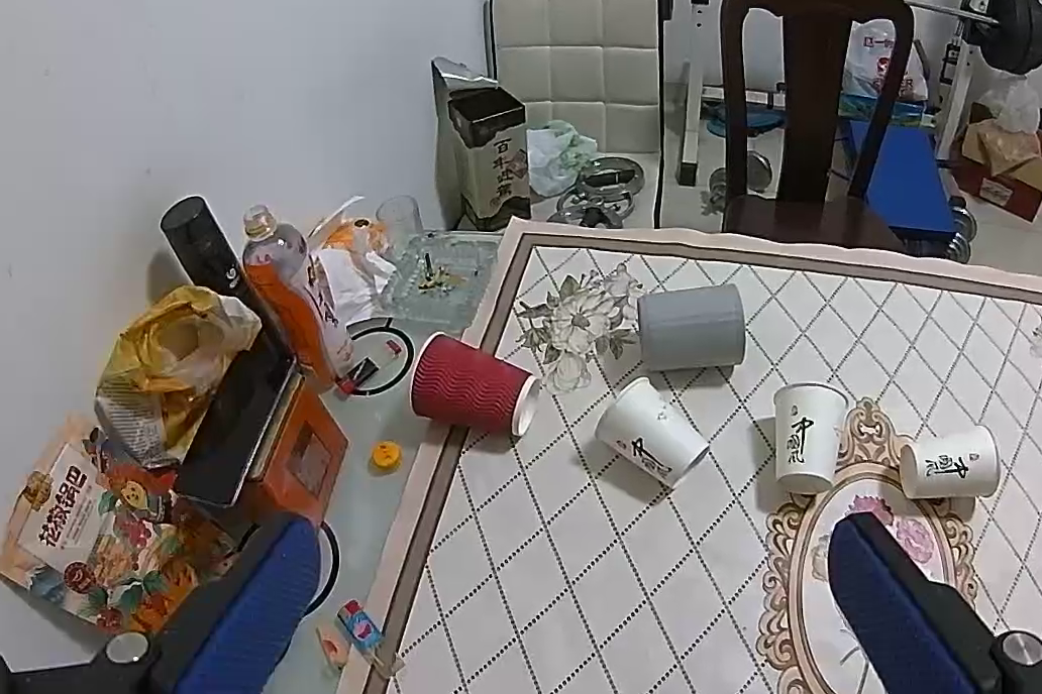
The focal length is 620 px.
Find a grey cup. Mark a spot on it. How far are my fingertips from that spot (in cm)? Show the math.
Where the fingertips would meet: at (568, 496), depth ≈ 13.1 cm
Grey cup: at (686, 327), depth ≈ 60.9 cm
Forward = object depth - fingertip depth = 60.9 - 13.1 = 47.8 cm
Right of the fingertips ≈ 11.5 cm
Down from the fingertips ≈ -4.2 cm
Straight-line distance = √(forward² + right² + down²) = √(47.8² + 11.5² + (-4.2)²) = 49.3 cm
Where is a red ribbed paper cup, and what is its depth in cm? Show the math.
Location: (461, 385)
Edges: (460, 425), (488, 354)
Apparent span = √((488 - 460)² + (425 - 354)²) = 76 px
Actual span ≈ 7.4 cm
Depth = focal length · actual span / apparent span = 620 · 7.4 / 76 = 60.4 cm
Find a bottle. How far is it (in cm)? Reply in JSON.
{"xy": [282, 272], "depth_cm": 56.0}
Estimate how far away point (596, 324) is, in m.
0.715
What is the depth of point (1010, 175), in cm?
182.1
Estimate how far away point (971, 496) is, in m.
0.525
